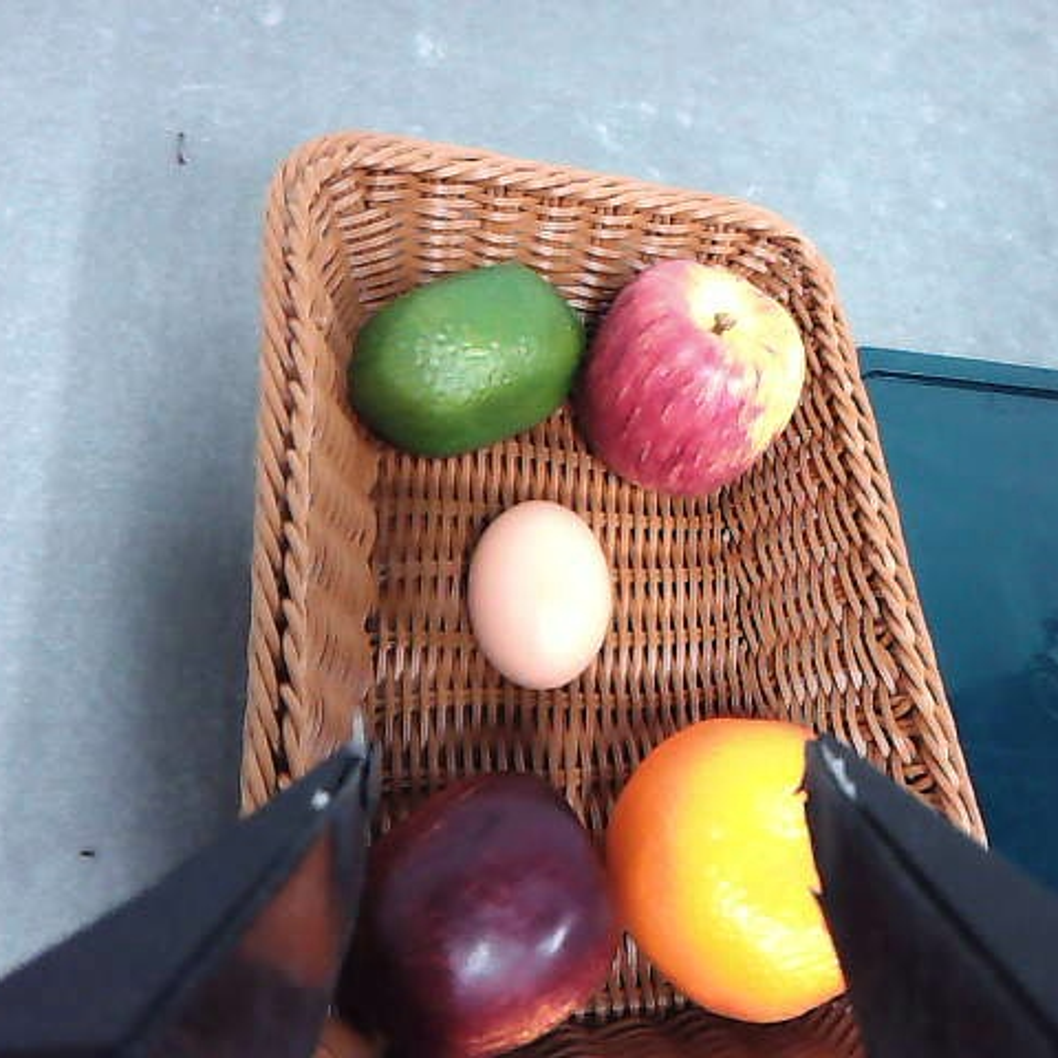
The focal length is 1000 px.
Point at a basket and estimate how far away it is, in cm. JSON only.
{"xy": [763, 594], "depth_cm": 34.9}
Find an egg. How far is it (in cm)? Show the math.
Pixel: (538, 574)
Opposite edges: (540, 501), (540, 688)
Span in the image = 688 − 501 = 187 px
Real span ≈ 5.8 cm
Distance = focal length × real span ÷ span in the image = 1000 × 5.8 ÷ 187 = 31.0 cm
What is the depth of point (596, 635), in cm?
29.7
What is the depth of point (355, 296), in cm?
34.1
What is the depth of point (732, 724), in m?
0.28
